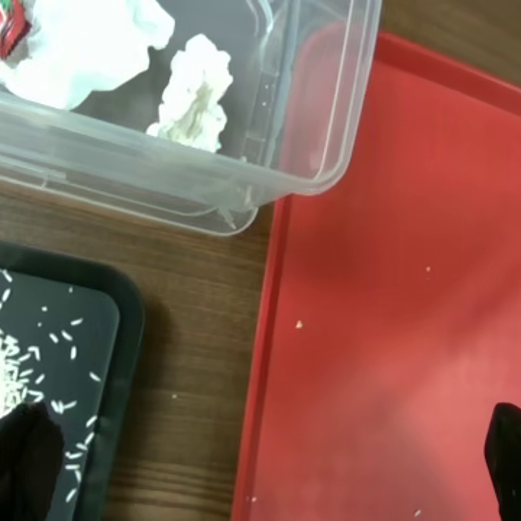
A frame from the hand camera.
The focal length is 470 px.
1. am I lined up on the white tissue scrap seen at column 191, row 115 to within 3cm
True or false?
false
